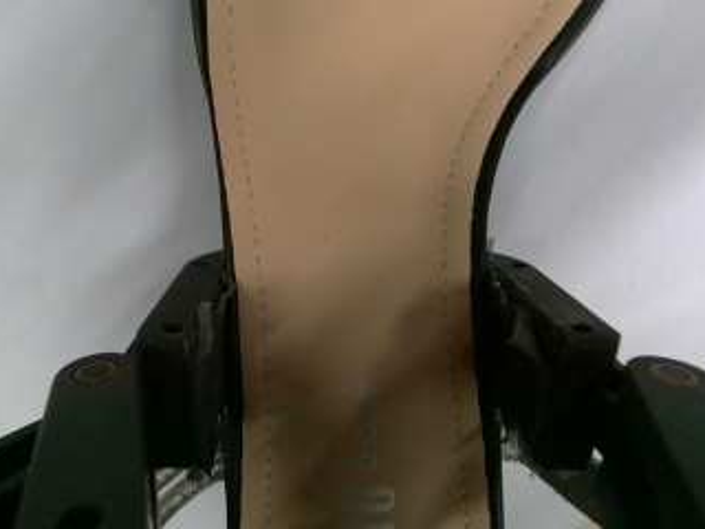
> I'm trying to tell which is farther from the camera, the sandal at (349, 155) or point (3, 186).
I'd go with point (3, 186).
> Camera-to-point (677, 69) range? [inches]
It's about 4.6 inches away.
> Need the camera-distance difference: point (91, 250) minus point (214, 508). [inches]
Close to -1.0 inches.
